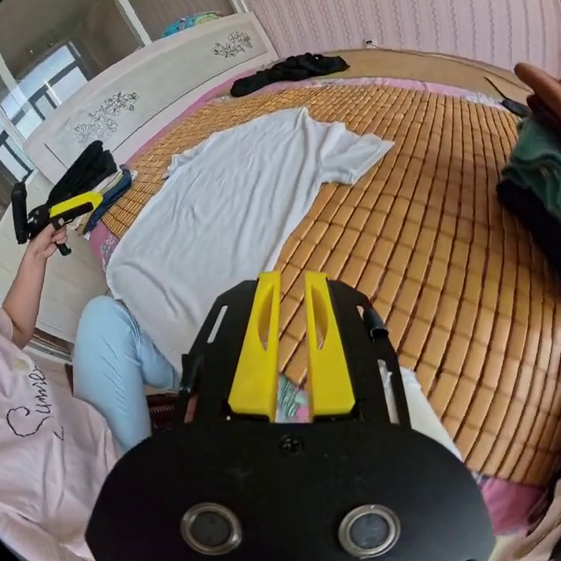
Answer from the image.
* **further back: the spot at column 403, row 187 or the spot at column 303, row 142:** The spot at column 303, row 142.
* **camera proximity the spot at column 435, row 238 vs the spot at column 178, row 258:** The spot at column 435, row 238.
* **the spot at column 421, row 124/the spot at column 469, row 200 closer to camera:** The spot at column 469, row 200.
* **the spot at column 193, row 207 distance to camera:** 426mm.
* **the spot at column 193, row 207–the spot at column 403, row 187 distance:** 394mm.
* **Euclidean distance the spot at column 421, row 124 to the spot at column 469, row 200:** 246mm.
